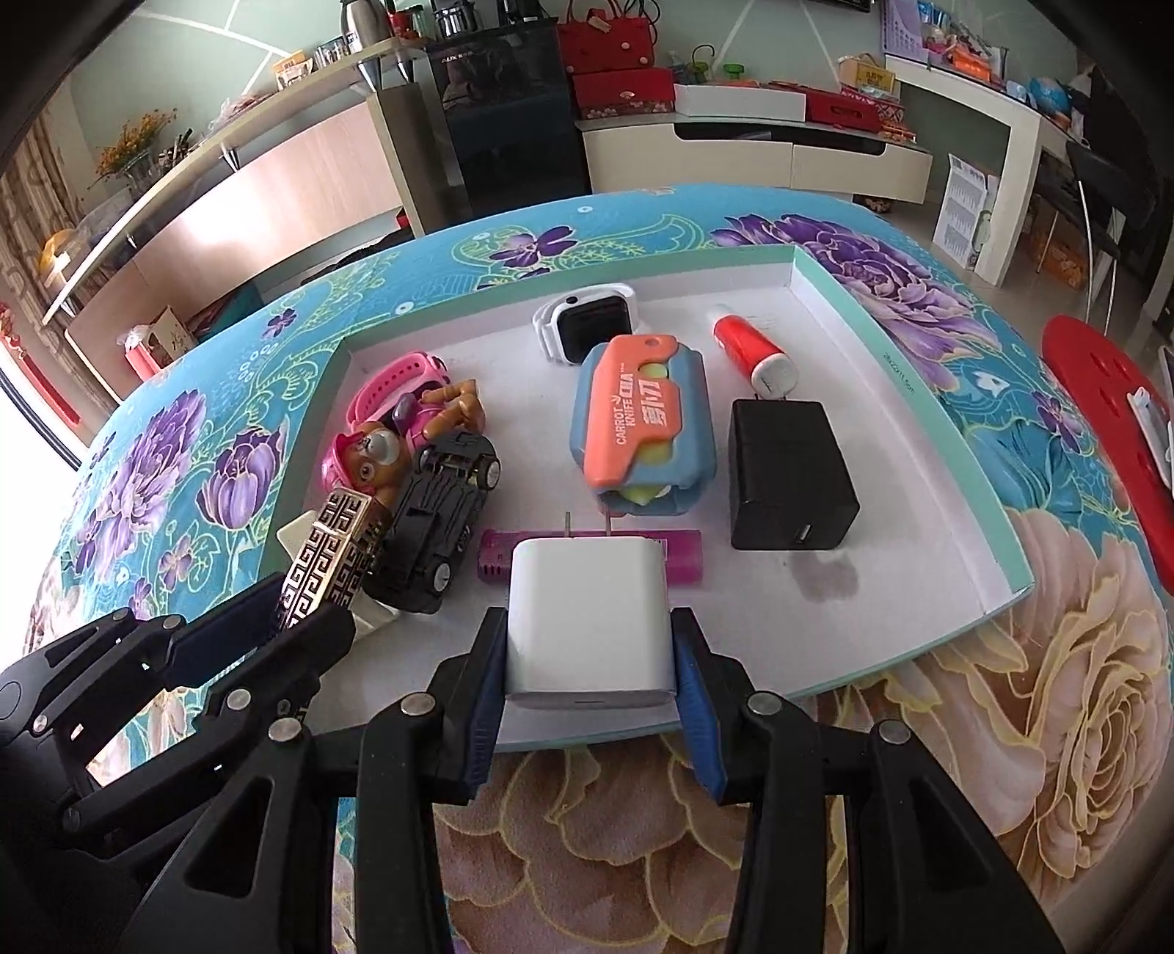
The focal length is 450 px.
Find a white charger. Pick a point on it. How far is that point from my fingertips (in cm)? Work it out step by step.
Where the fingertips would meet: pixel (588, 628), depth ≈ 12.9 cm
White charger: pixel (588, 601), depth ≈ 10.8 cm
Ahead = object depth - fingertip depth = 10.8 - 12.9 = -2.1 cm
Right of the fingertips ≈ 0.0 cm
Down from the fingertips ≈ -1.3 cm
Straight-line distance = sqrt(ahead^2 + right^2 + down^2) = sqrt((-2.1)^2 + 0.0^2 + (-1.3)^2) = 2.5 cm
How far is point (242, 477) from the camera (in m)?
0.236
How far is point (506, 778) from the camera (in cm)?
12.7
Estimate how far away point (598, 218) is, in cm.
31.7
